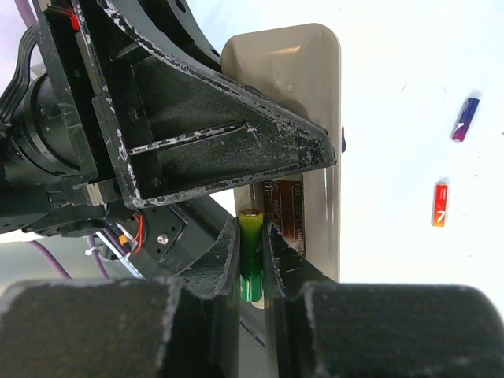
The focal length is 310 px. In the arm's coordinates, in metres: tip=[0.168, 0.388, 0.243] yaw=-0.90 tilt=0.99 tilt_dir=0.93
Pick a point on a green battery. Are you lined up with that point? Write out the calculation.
Green battery: at (250, 218)
Where the gripper would land, going straight down: (327, 214)
Error right in the image ≈ 0.006 m (as if seen from straight overhead; perspective puts the point's pixel left of the landing spot)
Error up in the image ≈ 0.004 m
Image right, in the arm's axes = (cos(yaw), sin(yaw)) = (cos(-0.90), sin(-0.90)) = (0.622, -0.783)
Image up, in the arm's axes = (-sin(yaw), cos(yaw)) = (0.783, 0.622)
Move = error right · image right + error up · image up = 0.006 · (0.622, -0.783) + 0.004 · (0.783, 0.622) = (0.007, -0.002) m
Goal = tip + move = (0.168, 0.388) + (0.007, -0.002) = (0.175, 0.386) m
Distance to move = √(0.007² + (-0.002)²) = 0.007 m
Lined up (within 0.02 m)? 0.007 < 0.02, so yes
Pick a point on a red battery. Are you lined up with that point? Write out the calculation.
Red battery: at (442, 188)
Where the gripper would land, going straight down: (327, 214)
Error right in the image ≈ 0.117 m
Error up in the image ≈ 0.027 m
Image right, in the arm's axes = (cos(yaw), sin(yaw)) = (cos(-0.90), sin(-0.90)) = (0.622, -0.783)
Image up, in the arm's axes = (-sin(yaw), cos(yaw)) = (0.783, 0.622)
Move = error right · image right + error up · image up = 0.117 · (0.622, -0.783) + 0.027 · (0.783, 0.622) = (0.094, -0.075) m
Goal = tip + move = (0.168, 0.388) + (0.094, -0.075) = (0.262, 0.313) m
Distance to move = √(0.094² + (-0.075)²) = 0.120 m
Lined up (within 0.02 m)? 0.120 ≥ 0.02, so no
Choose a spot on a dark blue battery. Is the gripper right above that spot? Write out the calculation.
Dark blue battery: at (471, 104)
Where the gripper would land, going straight down: (327, 214)
Error right in the image ≈ 0.144 m
Error up in the image ≈ 0.109 m
Image right, in the arm's axes = (cos(yaw), sin(yaw)) = (cos(-0.90), sin(-0.90)) = (0.622, -0.783)
Image up, in the arm's axes = (-sin(yaw), cos(yaw)) = (0.783, 0.622)
Move = error right · image right + error up · image up = 0.144 · (0.622, -0.783) + 0.109 · (0.783, 0.622) = (0.175, -0.045) m
Goal = tip + move = (0.168, 0.388) + (0.175, -0.045) = (0.343, 0.343) m
Distance to move = √(0.175² + (-0.045)²) = 0.181 m
Lined up (within 0.02 m)? 0.181 ≥ 0.02, so no
